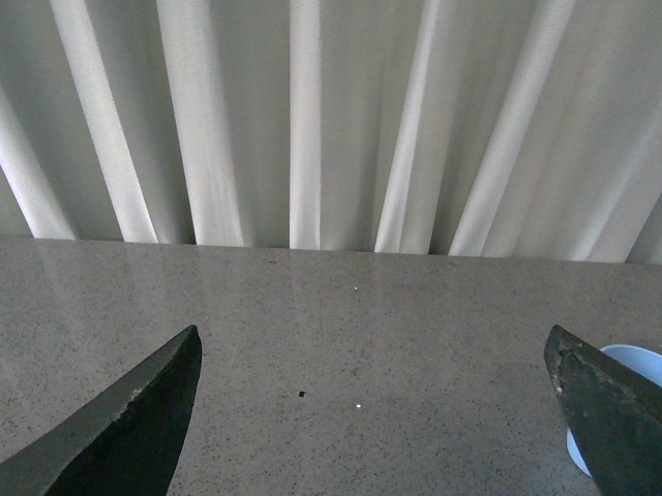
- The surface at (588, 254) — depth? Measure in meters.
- around 0.643 meters
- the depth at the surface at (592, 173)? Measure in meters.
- around 0.588 meters
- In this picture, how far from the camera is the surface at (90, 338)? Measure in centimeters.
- around 47.8 centimeters
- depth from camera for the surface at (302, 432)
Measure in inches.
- around 15.0 inches
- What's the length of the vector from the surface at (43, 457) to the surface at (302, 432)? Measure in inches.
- around 13.7 inches
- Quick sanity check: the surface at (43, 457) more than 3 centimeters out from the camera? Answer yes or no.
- yes
